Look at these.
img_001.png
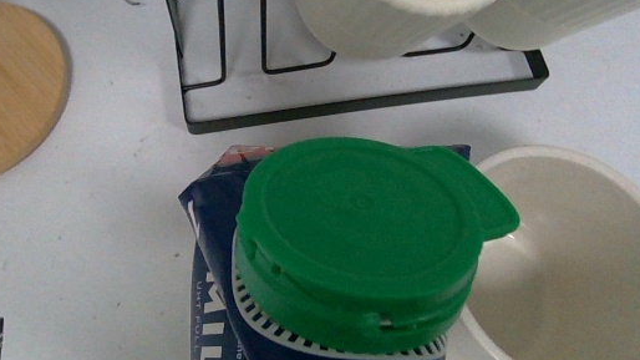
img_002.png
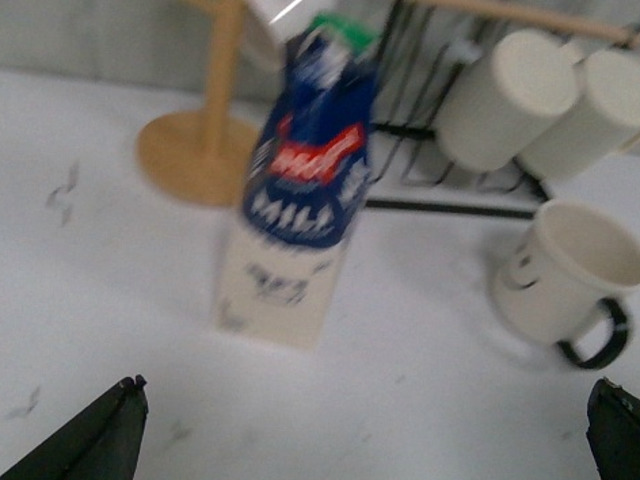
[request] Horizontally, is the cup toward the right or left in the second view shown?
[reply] right
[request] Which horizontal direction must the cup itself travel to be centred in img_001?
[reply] left
